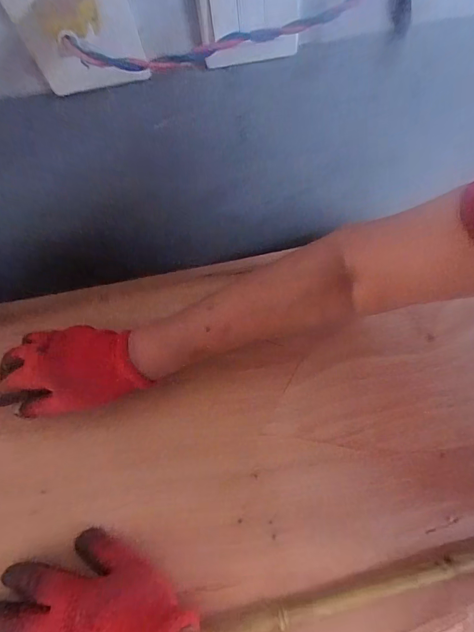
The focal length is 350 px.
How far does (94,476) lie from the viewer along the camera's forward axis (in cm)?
37.7

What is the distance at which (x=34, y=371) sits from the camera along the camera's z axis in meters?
0.350

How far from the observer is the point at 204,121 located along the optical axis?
0.398 m

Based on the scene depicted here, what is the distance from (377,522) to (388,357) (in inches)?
6.97

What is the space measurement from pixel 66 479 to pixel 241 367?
8.45 inches

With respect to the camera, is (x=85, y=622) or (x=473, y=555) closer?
(x=85, y=622)

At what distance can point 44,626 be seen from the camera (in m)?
0.295

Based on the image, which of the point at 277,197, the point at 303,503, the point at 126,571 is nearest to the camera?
the point at 126,571

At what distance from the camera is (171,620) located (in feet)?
0.953

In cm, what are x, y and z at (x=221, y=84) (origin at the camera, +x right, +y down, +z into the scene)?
(-1.3, -23.0, 35.3)

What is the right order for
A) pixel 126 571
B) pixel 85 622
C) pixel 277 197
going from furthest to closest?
pixel 277 197 → pixel 126 571 → pixel 85 622

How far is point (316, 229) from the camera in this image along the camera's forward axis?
1.988ft

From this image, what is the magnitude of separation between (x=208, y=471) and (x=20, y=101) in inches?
15.73

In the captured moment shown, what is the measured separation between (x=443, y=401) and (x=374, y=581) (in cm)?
19.5

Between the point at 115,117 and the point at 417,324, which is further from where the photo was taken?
the point at 417,324

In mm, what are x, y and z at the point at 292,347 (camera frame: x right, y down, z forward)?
(71, 38, 423)

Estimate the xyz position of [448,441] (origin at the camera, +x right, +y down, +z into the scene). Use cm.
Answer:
(23.0, 13.6, 35.9)

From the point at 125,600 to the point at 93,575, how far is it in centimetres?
3.8

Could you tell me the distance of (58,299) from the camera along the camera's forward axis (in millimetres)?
512

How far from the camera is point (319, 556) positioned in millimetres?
336

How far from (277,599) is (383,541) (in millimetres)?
115

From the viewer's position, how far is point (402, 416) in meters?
0.376
